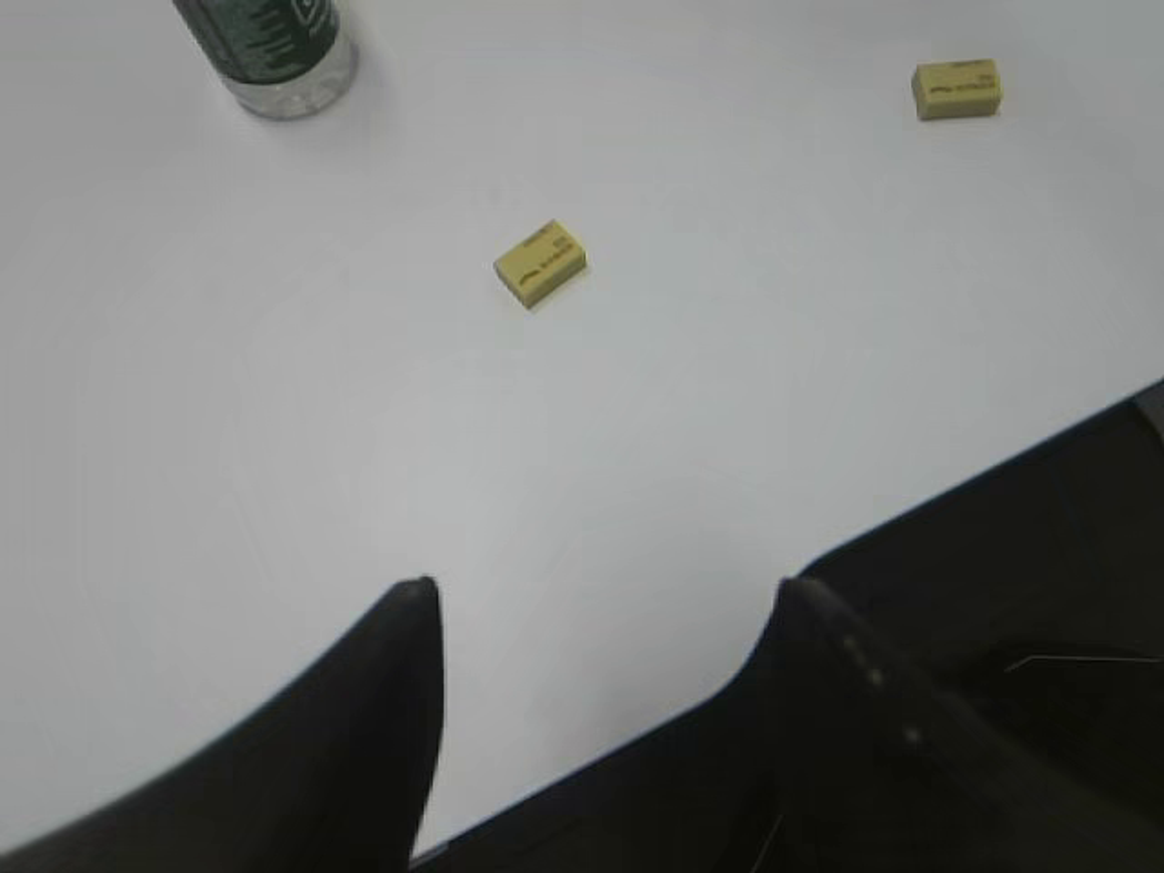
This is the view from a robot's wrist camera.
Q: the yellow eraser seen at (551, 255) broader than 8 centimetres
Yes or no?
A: no
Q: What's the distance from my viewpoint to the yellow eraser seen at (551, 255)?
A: 36 centimetres
